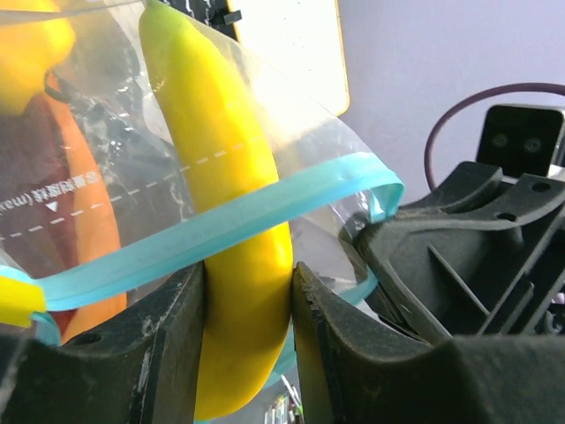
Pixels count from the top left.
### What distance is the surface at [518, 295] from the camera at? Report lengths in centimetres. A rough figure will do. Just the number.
18

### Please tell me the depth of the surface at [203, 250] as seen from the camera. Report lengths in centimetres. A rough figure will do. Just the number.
11

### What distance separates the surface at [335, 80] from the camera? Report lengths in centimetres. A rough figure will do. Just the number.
72

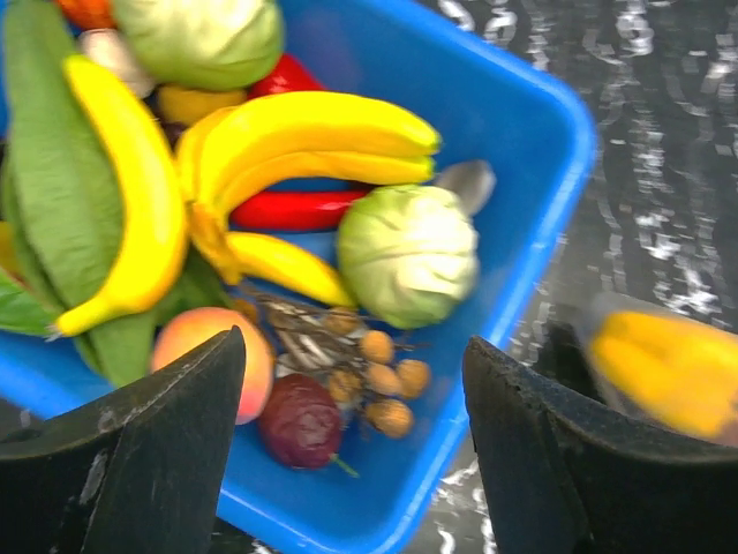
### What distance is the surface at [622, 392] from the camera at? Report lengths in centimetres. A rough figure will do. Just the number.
35

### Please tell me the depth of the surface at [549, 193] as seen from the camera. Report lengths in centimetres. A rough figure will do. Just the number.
29

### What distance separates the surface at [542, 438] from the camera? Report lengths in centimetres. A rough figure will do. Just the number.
8

